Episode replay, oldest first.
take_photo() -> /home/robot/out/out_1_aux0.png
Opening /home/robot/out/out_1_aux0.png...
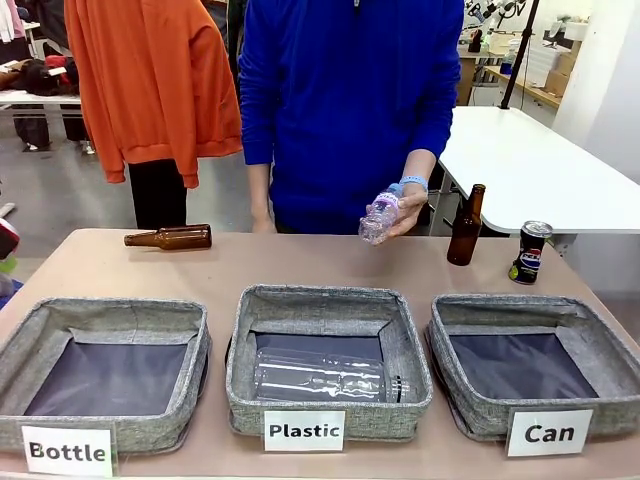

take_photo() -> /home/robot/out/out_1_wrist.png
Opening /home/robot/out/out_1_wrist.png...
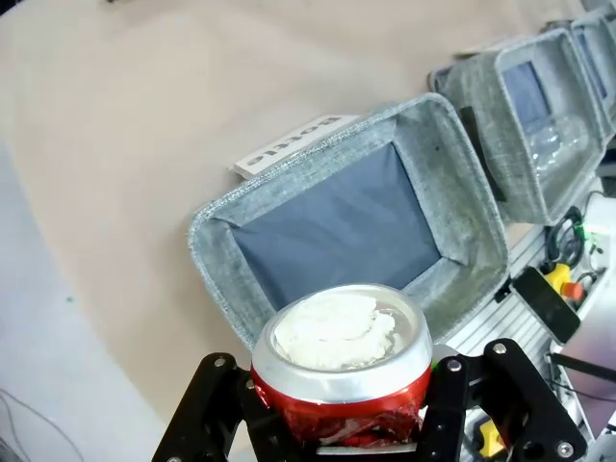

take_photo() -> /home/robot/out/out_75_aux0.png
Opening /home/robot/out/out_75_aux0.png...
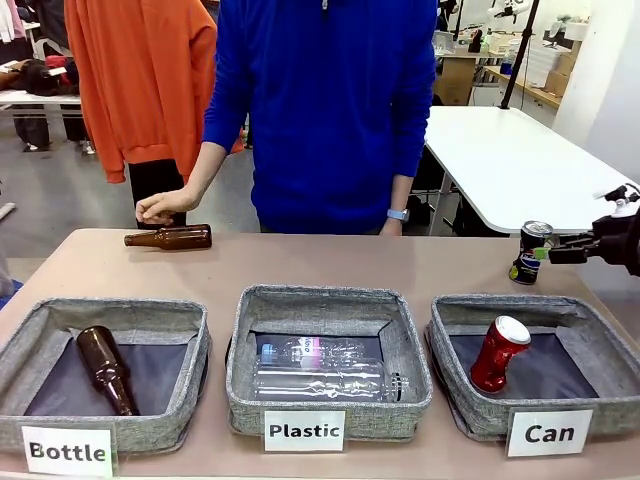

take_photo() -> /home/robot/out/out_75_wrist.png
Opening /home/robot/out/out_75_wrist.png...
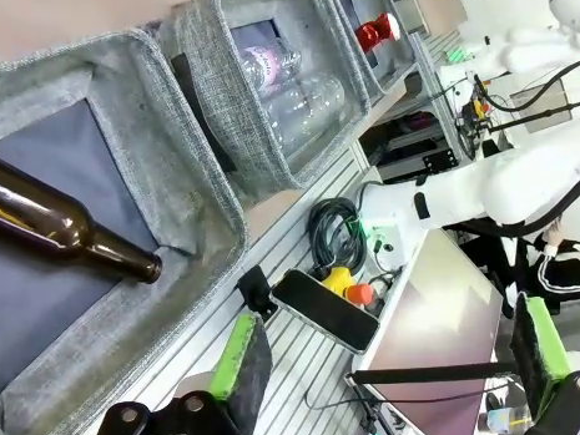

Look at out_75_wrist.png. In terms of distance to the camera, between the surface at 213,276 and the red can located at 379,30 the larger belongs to the red can located at 379,30.
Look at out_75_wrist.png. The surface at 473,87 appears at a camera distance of 1892 mm.
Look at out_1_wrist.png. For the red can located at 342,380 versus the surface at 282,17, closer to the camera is the red can located at 342,380.
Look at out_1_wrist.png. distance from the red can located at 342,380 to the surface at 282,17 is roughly 384 mm
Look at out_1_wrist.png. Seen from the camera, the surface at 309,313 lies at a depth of 109 mm.
